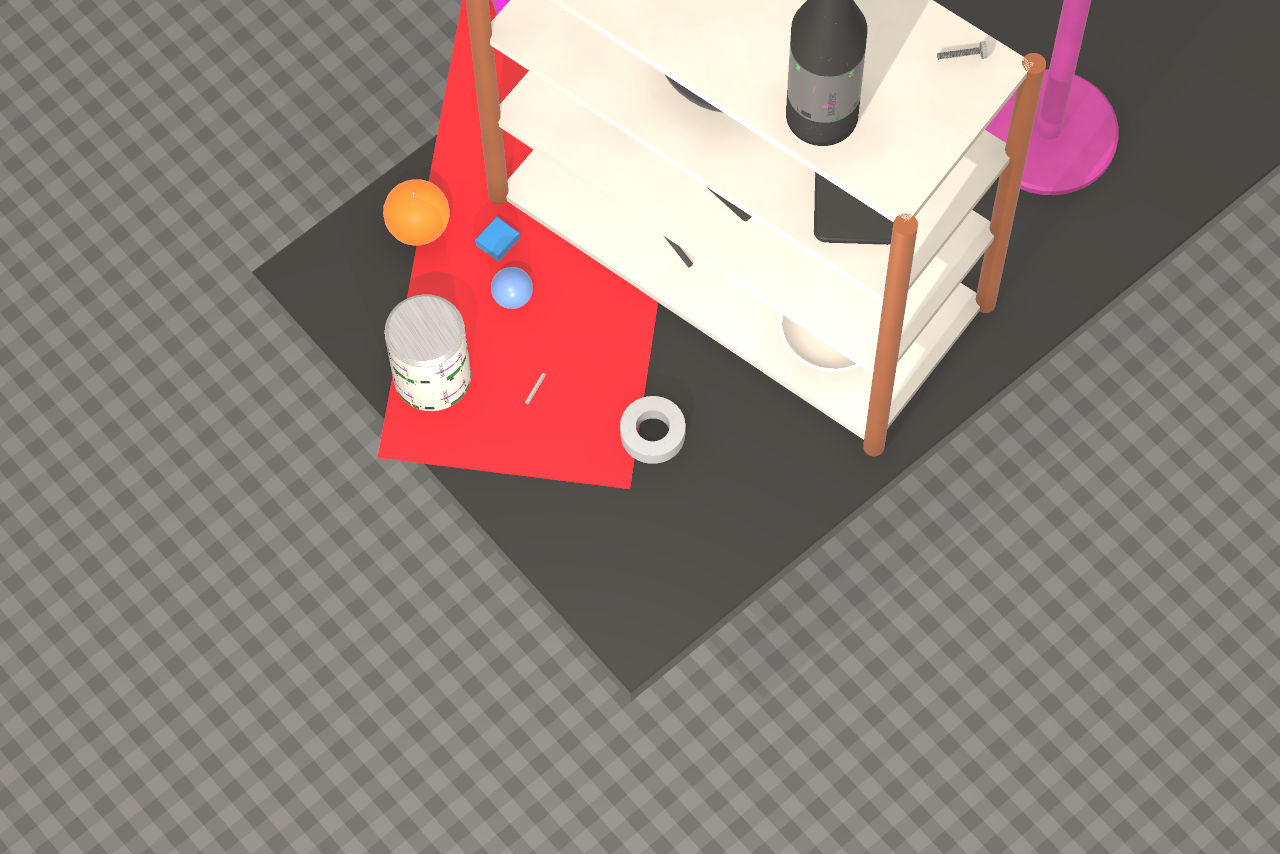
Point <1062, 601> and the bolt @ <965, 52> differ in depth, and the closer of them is the bolt @ <965, 52>.
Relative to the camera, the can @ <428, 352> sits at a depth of 2.96 m.
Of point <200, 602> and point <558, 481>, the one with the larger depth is point <200, 602>.
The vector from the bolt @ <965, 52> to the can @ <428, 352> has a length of 0.60 m.
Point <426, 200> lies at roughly 3.08 m from the camera.
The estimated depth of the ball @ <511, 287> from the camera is 3.06 m.
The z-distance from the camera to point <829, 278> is 2.93 m.
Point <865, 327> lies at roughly 2.91 m from the camera.
